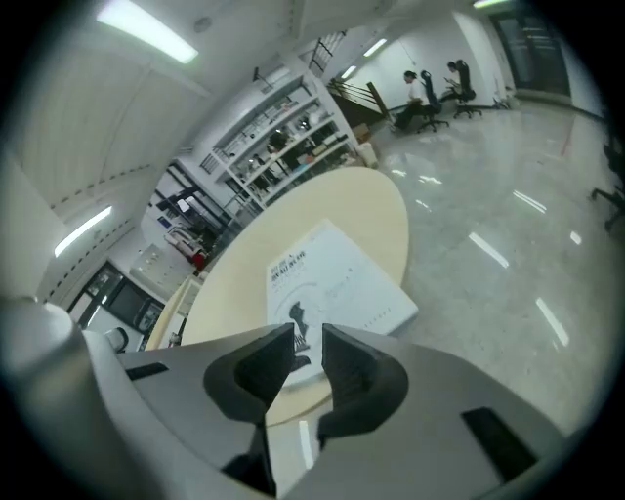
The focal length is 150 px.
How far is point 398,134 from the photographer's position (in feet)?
8.202

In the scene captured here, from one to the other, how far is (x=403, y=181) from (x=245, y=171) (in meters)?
2.517

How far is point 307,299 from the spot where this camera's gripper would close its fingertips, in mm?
117

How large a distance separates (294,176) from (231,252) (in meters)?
1.996

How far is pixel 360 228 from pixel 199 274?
484.3 centimetres

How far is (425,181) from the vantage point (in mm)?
1312

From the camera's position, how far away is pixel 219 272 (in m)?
0.663

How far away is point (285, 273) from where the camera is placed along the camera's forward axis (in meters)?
0.299

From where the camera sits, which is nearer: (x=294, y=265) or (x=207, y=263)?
(x=294, y=265)

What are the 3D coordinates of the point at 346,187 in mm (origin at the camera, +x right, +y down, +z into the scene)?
(108, -189, 408)

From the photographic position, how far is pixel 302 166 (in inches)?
90.81

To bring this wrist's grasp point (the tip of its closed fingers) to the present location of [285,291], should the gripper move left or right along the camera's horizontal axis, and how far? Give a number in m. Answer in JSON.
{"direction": "left", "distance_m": 0.037}

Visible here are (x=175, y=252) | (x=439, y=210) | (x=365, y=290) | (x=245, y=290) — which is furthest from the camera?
(x=175, y=252)

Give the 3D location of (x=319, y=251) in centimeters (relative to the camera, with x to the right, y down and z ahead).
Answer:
(2.0, -0.1, 28.3)

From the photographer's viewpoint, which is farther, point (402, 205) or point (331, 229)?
point (331, 229)

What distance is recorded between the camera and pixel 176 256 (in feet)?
11.421

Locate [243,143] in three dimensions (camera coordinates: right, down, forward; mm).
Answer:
(-1123, -1859, 2059)

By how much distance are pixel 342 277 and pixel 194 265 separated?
17.282ft

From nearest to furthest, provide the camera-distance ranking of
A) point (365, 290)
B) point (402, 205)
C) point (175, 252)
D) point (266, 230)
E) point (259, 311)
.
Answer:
point (365, 290) → point (402, 205) → point (259, 311) → point (266, 230) → point (175, 252)

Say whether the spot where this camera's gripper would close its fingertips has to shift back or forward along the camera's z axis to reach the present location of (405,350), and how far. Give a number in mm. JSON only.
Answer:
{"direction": "back", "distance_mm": 39}

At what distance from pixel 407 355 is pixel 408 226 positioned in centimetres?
19.1

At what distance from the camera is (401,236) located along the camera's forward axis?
0.636 feet

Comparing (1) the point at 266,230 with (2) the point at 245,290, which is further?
(1) the point at 266,230

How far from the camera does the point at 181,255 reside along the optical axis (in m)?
3.677

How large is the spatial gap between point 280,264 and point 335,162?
2713 millimetres

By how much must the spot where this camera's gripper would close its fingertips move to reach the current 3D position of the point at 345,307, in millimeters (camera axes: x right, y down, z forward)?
(52, 16, 69)

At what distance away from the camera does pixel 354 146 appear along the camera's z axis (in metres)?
2.292
